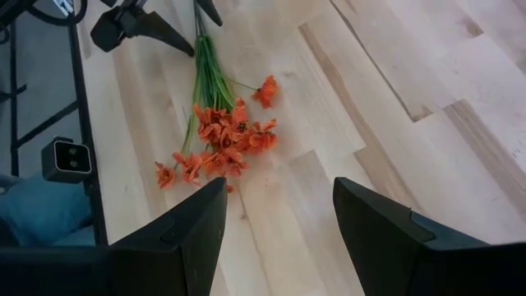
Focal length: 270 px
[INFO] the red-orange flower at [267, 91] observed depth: 29 centimeters
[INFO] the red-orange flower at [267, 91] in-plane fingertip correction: left: 0 centimeters; up: 1 centimeter
